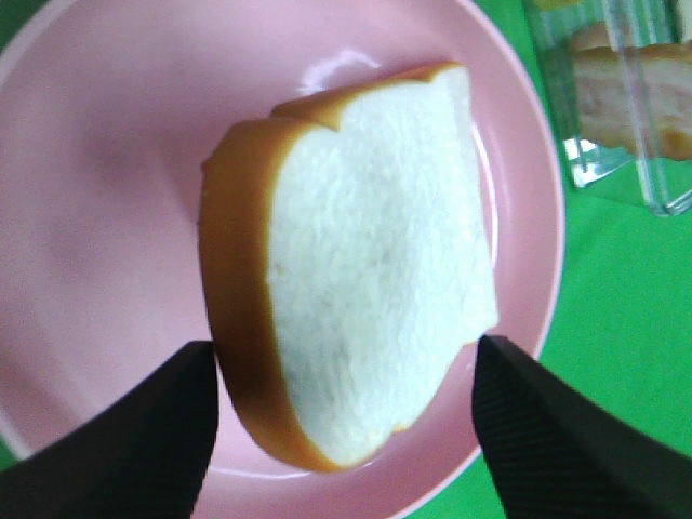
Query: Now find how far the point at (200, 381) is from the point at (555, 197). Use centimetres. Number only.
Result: 16.7
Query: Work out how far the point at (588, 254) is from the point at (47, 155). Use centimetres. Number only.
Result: 24.6
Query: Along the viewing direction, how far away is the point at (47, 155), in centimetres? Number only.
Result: 15.4
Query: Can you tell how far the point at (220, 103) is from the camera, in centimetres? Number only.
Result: 17.7
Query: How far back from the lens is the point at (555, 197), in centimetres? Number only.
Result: 21.8
